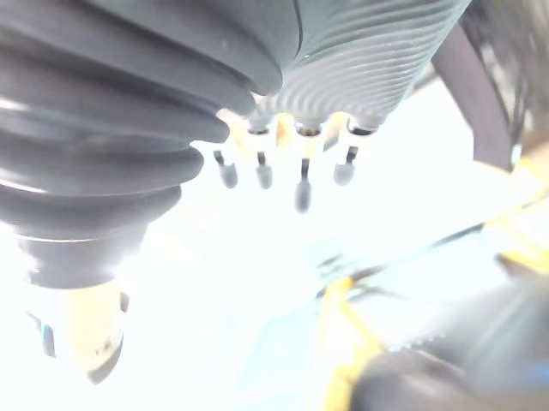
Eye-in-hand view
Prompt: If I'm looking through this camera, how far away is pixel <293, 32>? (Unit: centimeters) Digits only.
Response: 9.1

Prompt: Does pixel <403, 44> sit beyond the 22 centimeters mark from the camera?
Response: No

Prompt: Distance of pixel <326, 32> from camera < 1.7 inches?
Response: No

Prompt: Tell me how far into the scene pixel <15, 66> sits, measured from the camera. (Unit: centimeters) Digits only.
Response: 10.9

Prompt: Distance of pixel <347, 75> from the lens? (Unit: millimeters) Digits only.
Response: 113

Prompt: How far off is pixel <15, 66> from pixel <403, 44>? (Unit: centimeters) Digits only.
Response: 16.6

